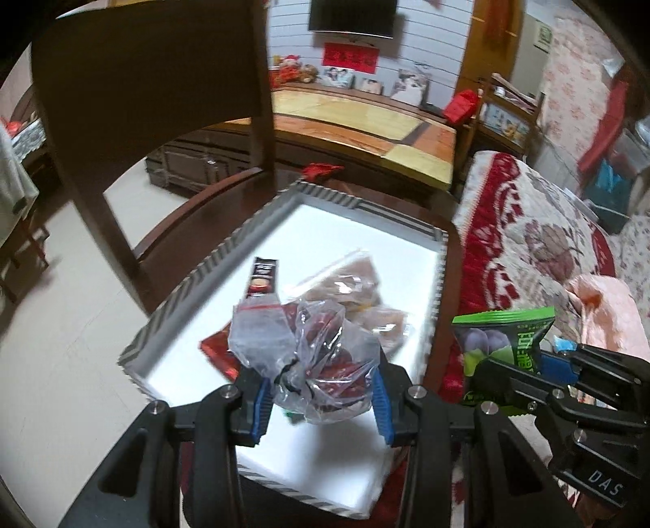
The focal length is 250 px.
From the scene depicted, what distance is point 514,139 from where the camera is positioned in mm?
916

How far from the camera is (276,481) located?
135 millimetres

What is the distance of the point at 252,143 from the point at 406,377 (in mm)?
459

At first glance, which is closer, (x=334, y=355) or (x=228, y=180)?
(x=334, y=355)

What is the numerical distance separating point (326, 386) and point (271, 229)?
0.852 feet

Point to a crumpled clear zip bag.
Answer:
(308, 358)

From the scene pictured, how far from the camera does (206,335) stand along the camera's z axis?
0.701ft

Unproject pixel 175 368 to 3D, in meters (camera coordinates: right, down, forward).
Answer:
(-0.132, 0.080, 0.187)

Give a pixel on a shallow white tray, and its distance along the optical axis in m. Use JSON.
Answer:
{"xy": [228, 247], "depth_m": 0.253}

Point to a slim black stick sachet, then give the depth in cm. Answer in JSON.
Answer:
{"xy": [260, 276], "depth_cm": 24.4}

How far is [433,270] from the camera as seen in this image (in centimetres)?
29.1

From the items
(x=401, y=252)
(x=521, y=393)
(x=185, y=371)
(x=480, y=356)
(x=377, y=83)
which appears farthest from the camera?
(x=377, y=83)

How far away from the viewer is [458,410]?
0.070 m

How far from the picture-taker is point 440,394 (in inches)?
8.51

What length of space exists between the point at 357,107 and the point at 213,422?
3.707ft

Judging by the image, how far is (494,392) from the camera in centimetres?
9.8

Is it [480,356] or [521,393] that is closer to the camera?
[521,393]

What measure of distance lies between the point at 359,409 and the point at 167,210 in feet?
4.084

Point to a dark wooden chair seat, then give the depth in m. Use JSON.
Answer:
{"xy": [195, 211], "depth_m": 0.341}

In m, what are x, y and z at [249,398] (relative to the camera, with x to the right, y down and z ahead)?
(-0.025, 0.040, 0.076)

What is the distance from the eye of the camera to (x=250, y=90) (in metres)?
0.303

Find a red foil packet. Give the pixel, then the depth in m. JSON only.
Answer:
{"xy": [217, 351], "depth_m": 0.181}
